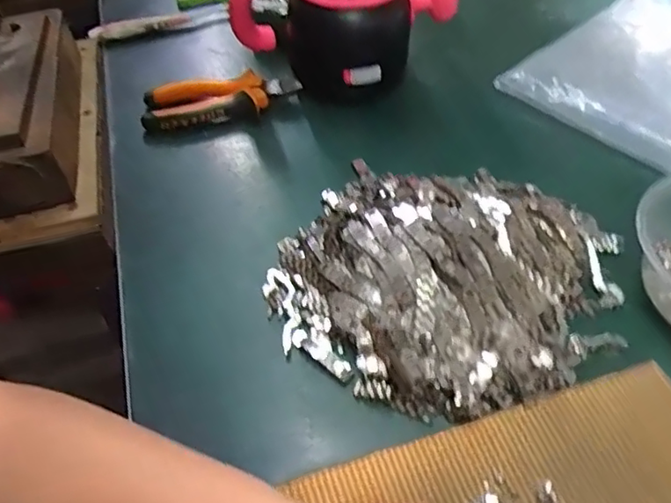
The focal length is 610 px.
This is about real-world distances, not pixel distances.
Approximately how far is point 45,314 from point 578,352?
46.7cm

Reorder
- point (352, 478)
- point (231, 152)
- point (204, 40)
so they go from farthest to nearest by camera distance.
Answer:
point (204, 40), point (231, 152), point (352, 478)

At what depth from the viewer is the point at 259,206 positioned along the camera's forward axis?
52.1cm

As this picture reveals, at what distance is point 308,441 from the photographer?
380mm

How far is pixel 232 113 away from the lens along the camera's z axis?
1.909 ft

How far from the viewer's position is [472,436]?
14.79 inches

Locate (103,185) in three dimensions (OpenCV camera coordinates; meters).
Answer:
(-0.207, -0.059, 0.545)

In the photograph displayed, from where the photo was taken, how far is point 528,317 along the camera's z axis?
0.39 m

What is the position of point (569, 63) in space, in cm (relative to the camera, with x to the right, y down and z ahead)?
(23.7, -19.0, 61.9)

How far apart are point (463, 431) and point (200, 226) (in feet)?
0.87

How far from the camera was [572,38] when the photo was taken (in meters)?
0.63

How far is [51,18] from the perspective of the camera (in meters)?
0.60

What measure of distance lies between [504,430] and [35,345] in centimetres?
45.5

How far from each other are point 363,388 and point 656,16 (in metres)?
0.52

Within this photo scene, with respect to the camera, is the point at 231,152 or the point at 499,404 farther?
the point at 231,152

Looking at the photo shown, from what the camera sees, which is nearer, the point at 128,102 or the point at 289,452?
the point at 289,452

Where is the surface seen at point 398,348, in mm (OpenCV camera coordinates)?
(41, 62, 392)

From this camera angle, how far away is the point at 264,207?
0.52 m

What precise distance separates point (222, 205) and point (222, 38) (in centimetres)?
26.1

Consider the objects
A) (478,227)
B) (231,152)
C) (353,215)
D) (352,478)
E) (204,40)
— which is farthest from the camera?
(204,40)

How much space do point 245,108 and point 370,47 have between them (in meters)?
0.13

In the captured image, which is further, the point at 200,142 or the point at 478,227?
the point at 200,142

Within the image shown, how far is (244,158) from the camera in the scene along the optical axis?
55.3cm
